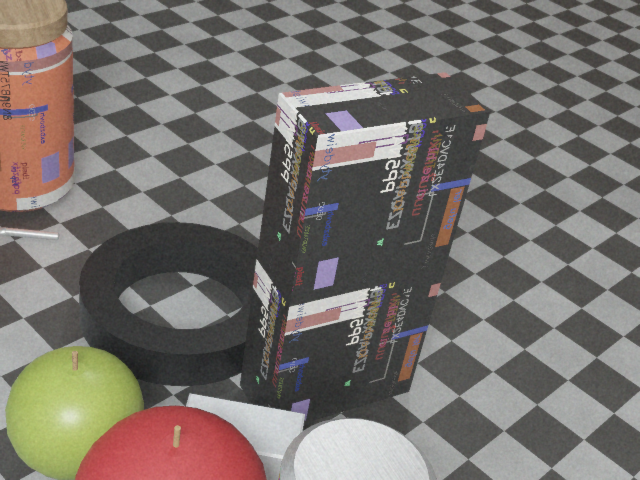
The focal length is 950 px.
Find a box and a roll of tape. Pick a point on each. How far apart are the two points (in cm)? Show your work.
Box: at (356, 239), depth ~ 43.3 cm
Roll of tape: at (157, 343), depth ~ 50.0 cm
Gap in the image plane ~ 11.5 cm
Depth gap = 50.0 - 43.3 = 6.7 cm
Total distance = sqrt(gap in the image plane**2 + depth gap**2) = sqrt(11.5**2 + 6.7**2) = 13.3 cm
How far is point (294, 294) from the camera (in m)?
0.436
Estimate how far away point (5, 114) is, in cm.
55.8
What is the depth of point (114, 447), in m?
0.384
